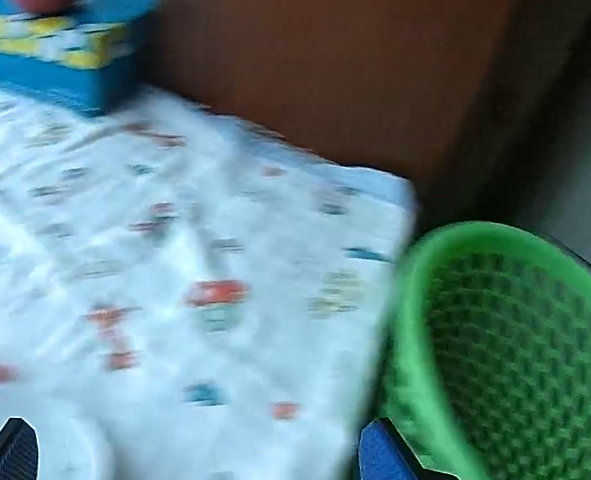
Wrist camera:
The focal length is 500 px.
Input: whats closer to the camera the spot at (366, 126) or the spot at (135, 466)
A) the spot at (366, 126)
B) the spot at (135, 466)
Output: B
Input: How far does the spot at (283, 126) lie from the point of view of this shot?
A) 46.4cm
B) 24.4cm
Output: A
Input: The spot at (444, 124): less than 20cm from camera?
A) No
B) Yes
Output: A
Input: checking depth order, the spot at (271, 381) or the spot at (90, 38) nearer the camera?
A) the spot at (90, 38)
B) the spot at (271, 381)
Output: B
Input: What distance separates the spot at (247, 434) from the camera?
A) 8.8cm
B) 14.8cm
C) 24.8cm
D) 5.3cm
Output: C
